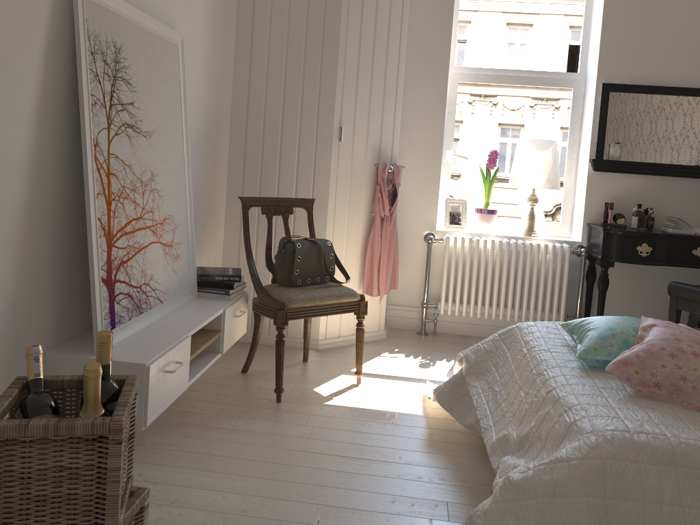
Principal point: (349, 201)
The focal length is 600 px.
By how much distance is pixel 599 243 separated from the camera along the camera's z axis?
3686 mm

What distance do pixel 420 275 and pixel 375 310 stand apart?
0.48m

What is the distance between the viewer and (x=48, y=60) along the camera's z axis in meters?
1.77

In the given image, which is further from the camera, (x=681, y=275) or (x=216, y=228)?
(x=681, y=275)

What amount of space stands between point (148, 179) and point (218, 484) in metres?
1.11

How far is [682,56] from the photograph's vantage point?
151 inches

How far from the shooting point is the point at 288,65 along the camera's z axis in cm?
347

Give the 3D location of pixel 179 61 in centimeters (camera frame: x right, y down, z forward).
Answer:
(-74, -61, 262)

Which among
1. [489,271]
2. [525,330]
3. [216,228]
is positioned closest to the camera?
[525,330]

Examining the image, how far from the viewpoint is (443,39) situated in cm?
400

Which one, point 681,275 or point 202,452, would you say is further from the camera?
point 681,275

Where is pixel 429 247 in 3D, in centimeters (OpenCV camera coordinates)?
(52, 30, 397)

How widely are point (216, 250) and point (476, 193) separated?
189 cm

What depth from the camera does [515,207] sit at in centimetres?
426

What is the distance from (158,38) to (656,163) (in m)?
3.09

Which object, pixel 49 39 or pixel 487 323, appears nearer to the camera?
pixel 49 39

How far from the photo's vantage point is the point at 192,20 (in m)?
2.83

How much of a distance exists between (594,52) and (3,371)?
3.78 m

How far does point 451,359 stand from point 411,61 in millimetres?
1936

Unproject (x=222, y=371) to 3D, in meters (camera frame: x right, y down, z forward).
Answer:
(-0.65, 0.86, 3.06)

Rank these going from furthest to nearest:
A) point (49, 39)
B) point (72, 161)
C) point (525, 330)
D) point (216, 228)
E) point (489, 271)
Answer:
point (489, 271) > point (216, 228) > point (525, 330) > point (72, 161) > point (49, 39)

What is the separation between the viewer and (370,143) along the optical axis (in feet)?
12.0

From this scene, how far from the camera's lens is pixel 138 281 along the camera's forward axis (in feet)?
7.12
